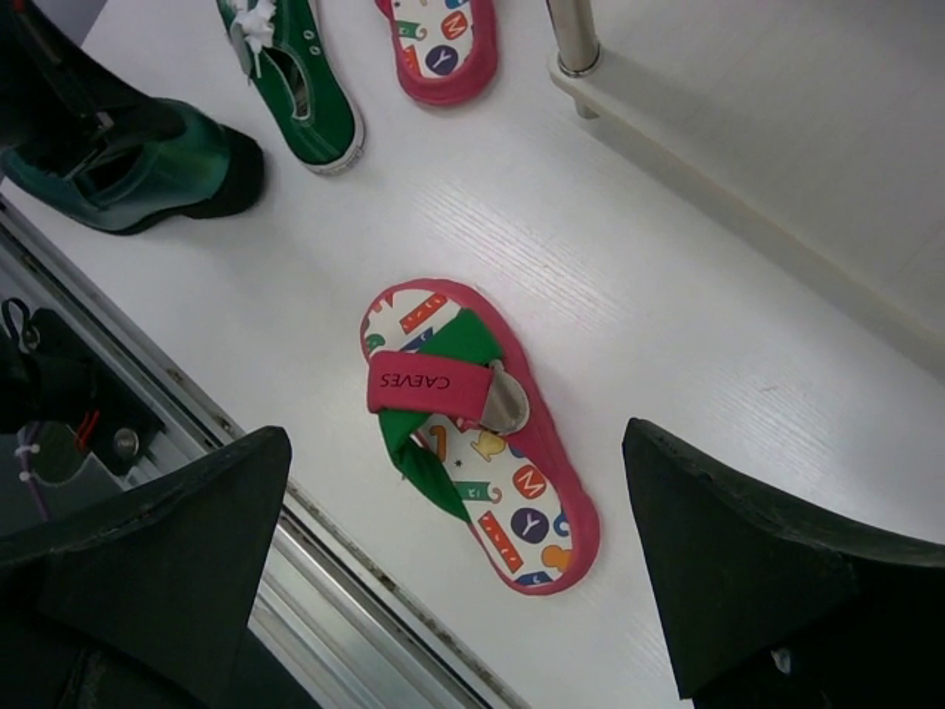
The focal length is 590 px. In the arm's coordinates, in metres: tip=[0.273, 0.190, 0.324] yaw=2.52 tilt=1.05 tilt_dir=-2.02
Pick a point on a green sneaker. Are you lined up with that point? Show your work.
Green sneaker: pixel (273, 33)
Where the gripper would land if lowered vertically: (588, 441)
Gap right in the picture ≈ -0.219 m
Gap up in the picture ≈ 0.318 m
Picture right, in the arm's axes = (cos(yaw), sin(yaw)) = (cos(2.52), sin(2.52)) = (-0.813, 0.582)
Picture up, in the arm's axes = (-sin(yaw), cos(yaw)) = (-0.582, -0.813)
Move = gap right × picture right + gap up × picture up = -0.219 × (-0.813, 0.582) + 0.318 × (-0.582, -0.813) = (-0.007, -0.386) m
New position = tip + move = (0.273, 0.190) + (-0.007, -0.386) = (0.266, -0.196) m
Length of the move = √((-0.007)² + (-0.386)²) = 0.386 m
Lined up (within 0.02 m)? 0.386 ≥ 0.02, so no
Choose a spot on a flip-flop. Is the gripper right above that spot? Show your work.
Flip-flop: pixel (517, 494)
Where the gripper would land if lowered vertically: (588, 441)
Gap right in the picture ≈ -0.047 m
Gap up in the picture ≈ -0.036 m
Picture right, in the arm's axes = (cos(yaw), sin(yaw)) = (cos(2.52), sin(2.52)) = (-0.813, 0.582)
Picture up, in the arm's axes = (-sin(yaw), cos(yaw)) = (-0.582, -0.813)
Move = gap right × picture right + gap up × picture up = -0.047 × (-0.813, 0.582) + (-0.036) × (-0.582, -0.813) = (0.059, 0.002) m
New position = tip + move = (0.273, 0.190) + (0.059, 0.002) = (0.332, 0.192) m
Length of the move = √(0.059² + 0.002²) = 0.059 m
Lined up (within 0.02 m)? 0.059 ≥ 0.02, so no
